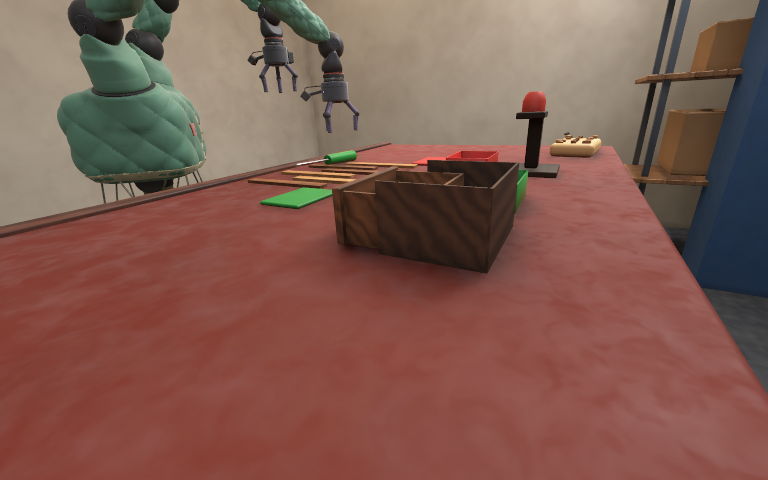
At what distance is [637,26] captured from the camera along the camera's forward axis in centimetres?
211.6

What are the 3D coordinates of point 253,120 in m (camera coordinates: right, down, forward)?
(-1.119, -1.025, 2.869)

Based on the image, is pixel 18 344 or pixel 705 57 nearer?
pixel 18 344

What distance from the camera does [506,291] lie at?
31.4 cm

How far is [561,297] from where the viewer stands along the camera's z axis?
300 millimetres

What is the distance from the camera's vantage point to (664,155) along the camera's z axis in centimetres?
198.7

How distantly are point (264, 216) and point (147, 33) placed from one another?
1136 mm

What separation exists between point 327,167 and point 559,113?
2.18 m

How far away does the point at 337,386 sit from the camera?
0.22 m

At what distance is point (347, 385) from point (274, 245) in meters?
0.28

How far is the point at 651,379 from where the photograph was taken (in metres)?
0.21

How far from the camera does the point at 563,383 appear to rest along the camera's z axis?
0.21 metres

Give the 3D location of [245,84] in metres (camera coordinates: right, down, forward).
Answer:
(-1.140, -1.280, 2.753)

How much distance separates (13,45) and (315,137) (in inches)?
87.99

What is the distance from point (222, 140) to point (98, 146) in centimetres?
175.0

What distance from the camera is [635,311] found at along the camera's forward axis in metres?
0.28

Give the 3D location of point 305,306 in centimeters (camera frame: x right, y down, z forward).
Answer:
(-7.2, 6.1, 30.6)

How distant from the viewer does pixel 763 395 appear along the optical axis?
0.641ft

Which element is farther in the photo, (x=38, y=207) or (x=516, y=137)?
(x=516, y=137)

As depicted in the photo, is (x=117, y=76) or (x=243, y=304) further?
(x=117, y=76)

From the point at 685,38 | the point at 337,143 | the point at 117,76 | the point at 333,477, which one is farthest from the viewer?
the point at 337,143

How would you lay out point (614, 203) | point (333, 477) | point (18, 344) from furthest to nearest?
point (614, 203), point (18, 344), point (333, 477)

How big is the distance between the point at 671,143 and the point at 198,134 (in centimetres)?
239.9
